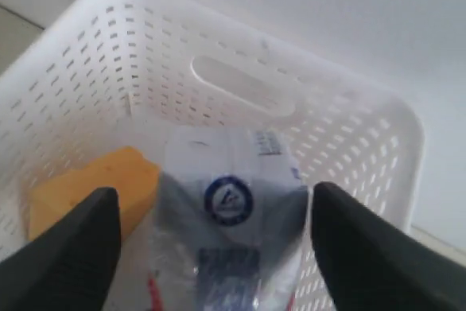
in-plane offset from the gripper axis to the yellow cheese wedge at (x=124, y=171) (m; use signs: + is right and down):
(-0.042, 0.024)
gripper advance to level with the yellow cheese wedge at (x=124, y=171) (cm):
6.7
